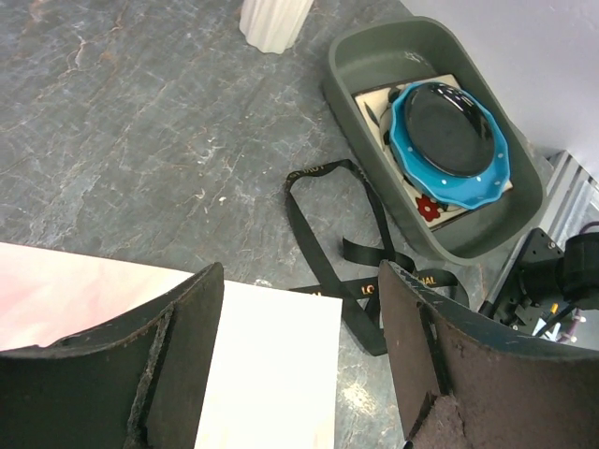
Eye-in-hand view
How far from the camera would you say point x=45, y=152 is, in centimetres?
About 37.2 cm
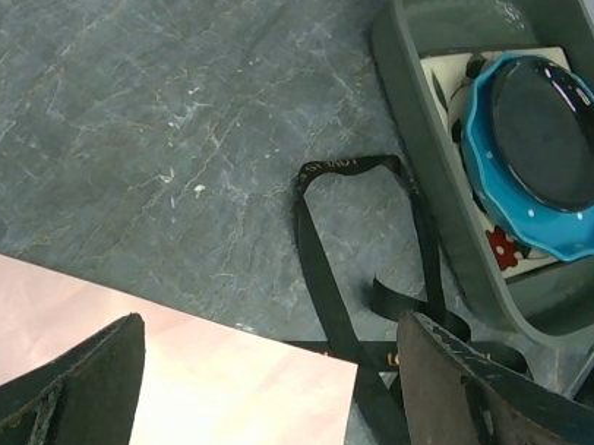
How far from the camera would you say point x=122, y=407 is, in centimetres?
About 12.5 cm
